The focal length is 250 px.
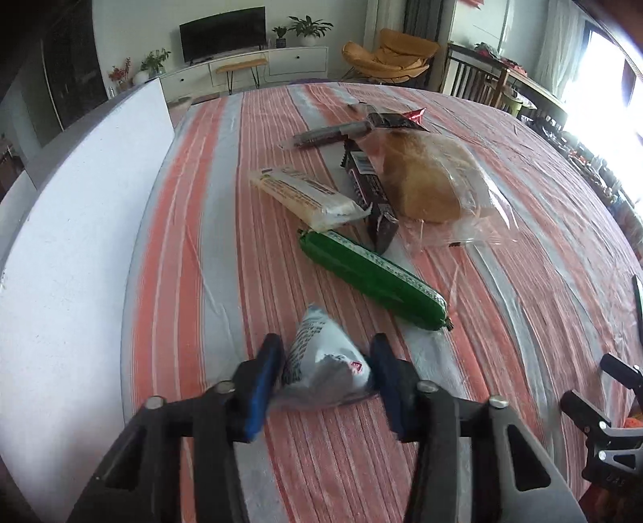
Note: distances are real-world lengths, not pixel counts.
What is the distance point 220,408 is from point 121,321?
0.12 metres

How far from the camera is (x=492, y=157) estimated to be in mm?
262

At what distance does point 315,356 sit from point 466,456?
105mm

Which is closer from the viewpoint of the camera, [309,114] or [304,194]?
[304,194]

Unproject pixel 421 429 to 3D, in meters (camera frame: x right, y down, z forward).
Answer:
(0.030, 0.048, 0.063)

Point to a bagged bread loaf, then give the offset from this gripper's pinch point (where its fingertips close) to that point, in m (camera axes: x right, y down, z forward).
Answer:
(426, 177), offset (0.067, -0.100, 0.014)

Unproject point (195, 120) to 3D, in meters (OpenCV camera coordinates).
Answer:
(-0.201, -0.242, 0.291)

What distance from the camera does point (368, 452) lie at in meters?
0.10

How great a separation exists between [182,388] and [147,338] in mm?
42

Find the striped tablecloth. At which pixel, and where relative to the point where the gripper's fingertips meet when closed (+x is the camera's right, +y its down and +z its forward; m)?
(193, 225), offset (-0.102, -0.074, 0.040)

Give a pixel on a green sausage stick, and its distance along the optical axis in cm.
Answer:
(371, 277), 13.1 cm

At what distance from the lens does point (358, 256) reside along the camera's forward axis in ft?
0.45

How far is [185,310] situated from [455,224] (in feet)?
0.62

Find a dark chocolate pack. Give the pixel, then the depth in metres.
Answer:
(370,188), 0.162 metres

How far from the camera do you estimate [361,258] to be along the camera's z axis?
135mm

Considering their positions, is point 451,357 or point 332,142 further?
point 332,142

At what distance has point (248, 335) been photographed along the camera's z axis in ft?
0.42

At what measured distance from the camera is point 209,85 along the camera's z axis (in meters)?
1.72

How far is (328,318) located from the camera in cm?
11.2

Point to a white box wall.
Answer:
[80, 248]

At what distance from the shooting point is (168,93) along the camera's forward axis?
161.1cm

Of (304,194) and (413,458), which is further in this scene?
(304,194)

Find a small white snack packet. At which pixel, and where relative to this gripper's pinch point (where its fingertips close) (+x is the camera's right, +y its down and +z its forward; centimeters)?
[321,361], offset (-0.1, -0.2, -4.0)
